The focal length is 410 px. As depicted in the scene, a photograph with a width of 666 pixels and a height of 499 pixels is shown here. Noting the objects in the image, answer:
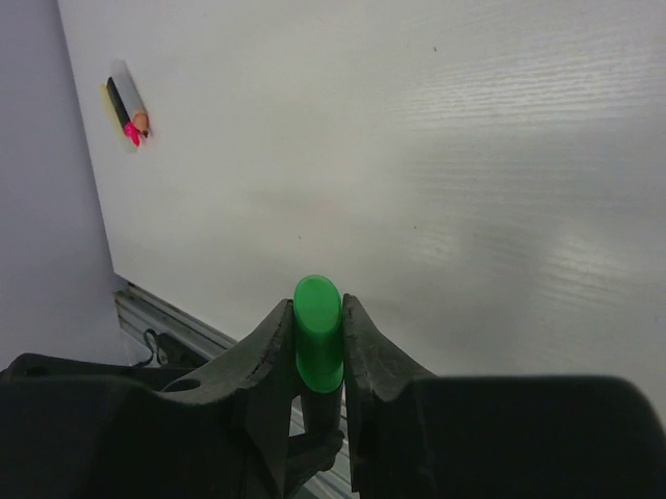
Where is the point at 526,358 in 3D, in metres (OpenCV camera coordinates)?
(0.102, 0.057, 0.219)

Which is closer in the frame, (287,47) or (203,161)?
(287,47)

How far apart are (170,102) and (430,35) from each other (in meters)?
0.31

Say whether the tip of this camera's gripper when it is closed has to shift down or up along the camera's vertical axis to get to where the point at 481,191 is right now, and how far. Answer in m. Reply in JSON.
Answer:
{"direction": "up", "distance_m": 0.051}

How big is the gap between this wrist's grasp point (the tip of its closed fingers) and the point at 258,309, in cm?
25.7

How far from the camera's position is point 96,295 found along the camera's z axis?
27.37 inches

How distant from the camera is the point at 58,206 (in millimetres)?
636

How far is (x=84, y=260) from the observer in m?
0.68

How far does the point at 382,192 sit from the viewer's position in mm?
261

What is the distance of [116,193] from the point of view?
60.0 cm

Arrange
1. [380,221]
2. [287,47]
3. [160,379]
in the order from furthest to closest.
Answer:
1. [287,47]
2. [380,221]
3. [160,379]

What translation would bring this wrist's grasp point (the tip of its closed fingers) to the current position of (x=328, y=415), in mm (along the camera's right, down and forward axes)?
(3, 42, 4)

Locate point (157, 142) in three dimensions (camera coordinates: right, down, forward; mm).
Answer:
(-202, -125, 466)

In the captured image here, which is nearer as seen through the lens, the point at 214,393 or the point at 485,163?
the point at 214,393

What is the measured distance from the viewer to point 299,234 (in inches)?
12.88

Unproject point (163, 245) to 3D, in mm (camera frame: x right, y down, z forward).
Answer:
(-217, -8, 519)

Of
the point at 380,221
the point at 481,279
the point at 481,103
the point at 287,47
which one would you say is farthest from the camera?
the point at 287,47

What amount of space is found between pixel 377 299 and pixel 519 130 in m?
0.14

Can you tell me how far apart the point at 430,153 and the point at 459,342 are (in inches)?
4.44

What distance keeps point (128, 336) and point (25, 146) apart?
0.34 m

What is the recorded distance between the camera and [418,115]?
0.23 meters

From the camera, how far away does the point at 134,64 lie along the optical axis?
0.46 m

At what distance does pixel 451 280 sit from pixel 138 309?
55.4cm

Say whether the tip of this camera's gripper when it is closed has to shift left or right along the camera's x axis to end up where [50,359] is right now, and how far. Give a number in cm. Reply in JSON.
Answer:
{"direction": "left", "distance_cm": 10.7}

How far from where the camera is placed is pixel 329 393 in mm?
146

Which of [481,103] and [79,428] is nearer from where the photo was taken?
[79,428]

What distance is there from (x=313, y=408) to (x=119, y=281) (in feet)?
2.21
